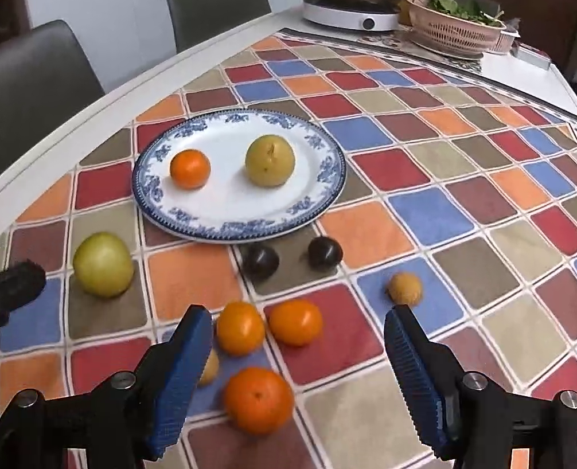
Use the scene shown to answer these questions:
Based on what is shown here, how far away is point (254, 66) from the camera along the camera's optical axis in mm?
561

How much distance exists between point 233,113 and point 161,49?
3.178 ft

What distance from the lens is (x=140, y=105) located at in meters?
0.468

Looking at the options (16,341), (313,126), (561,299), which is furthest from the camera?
(313,126)

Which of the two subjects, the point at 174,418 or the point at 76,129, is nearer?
the point at 174,418

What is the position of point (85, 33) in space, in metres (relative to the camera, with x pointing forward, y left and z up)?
(0.809, 0.620, 0.593)

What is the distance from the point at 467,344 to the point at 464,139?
30.7 cm

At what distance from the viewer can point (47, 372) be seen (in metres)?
0.206

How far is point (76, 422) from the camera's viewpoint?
0.065 metres

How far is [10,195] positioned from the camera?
33.5 cm

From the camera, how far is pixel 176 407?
8.2cm

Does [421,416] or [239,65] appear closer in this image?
[421,416]

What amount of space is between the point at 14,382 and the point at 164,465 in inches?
5.46

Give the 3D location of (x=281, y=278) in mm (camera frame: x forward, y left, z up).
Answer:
(275, 5, -34)

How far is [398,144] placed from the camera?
408 millimetres

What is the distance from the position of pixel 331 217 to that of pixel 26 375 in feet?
0.974

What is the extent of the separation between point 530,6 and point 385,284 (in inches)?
94.24

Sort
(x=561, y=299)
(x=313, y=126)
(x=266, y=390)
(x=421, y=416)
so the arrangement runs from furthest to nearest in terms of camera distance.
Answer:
(x=313, y=126), (x=561, y=299), (x=266, y=390), (x=421, y=416)

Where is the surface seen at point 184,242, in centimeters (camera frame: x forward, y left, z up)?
(29.7, 9.0, -0.7)

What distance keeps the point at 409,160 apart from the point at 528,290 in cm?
19.8

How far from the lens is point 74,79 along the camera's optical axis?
2.328ft

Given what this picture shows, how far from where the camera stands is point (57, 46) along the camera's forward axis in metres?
0.651

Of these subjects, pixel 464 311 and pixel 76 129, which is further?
pixel 76 129
